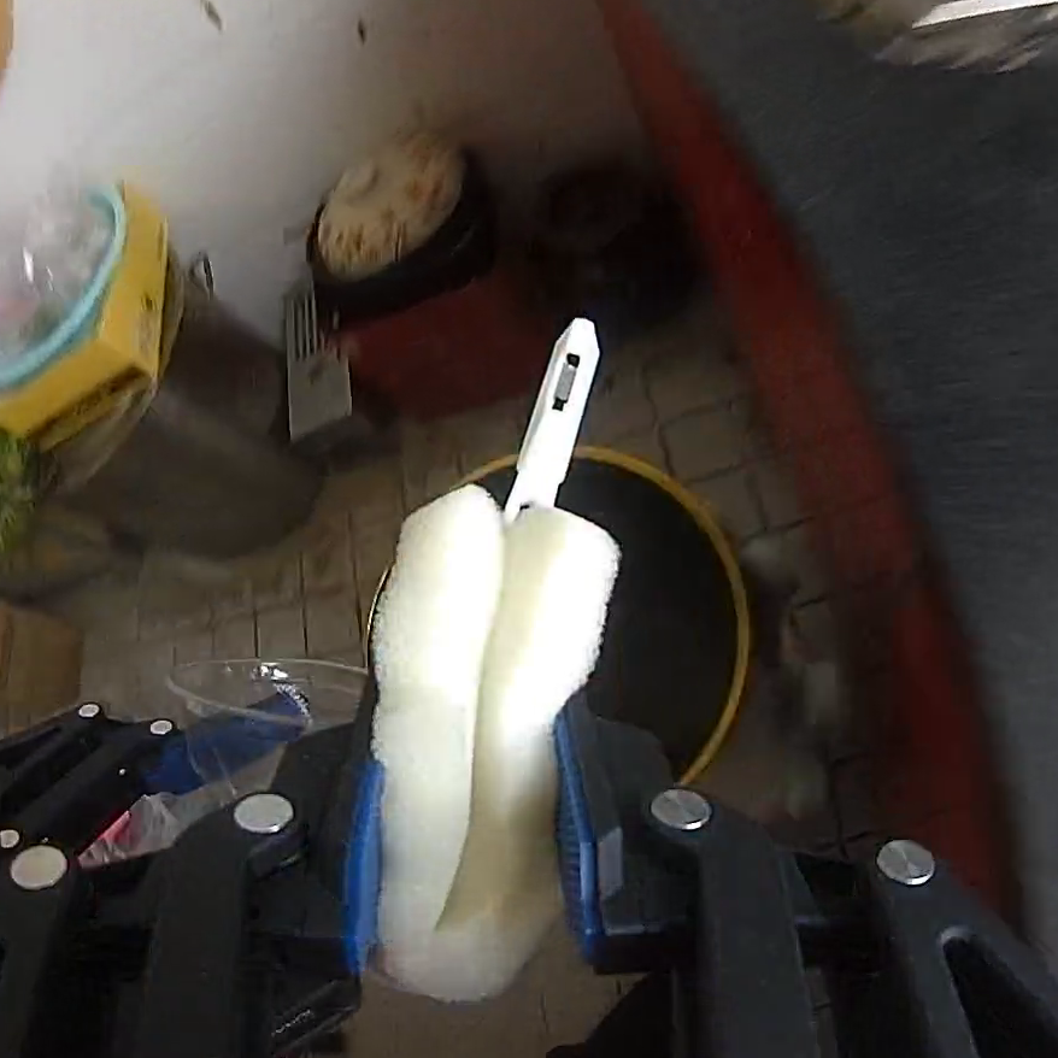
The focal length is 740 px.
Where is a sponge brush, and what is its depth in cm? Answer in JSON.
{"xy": [439, 603], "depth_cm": 10.5}
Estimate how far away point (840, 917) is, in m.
0.064
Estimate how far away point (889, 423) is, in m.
0.138
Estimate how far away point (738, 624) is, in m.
0.389
